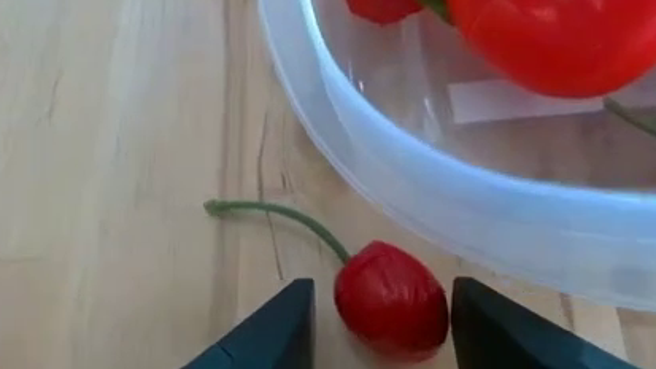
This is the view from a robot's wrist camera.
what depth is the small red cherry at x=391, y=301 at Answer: About 10.2 cm.
